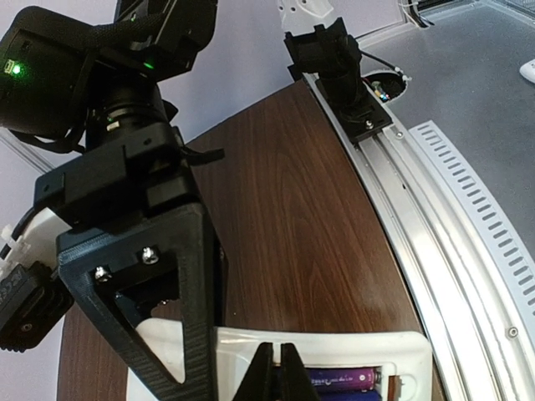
1. Which way does the metal rail seen at [435, 209] travel if it's shoved outward, away from the photo's middle, left or right?
Right
2. From the camera's viewpoint, on which side of the metal rail seen at [435, 209] is the purple battery seen at [344, 380] located: left or right?
Left
3. Suppose one were moved onto the camera's line of sight to the other, both keeping their distances. Which of the metal rail seen at [435, 209] or the remote seen at [334, 347] would be blocked?
The metal rail
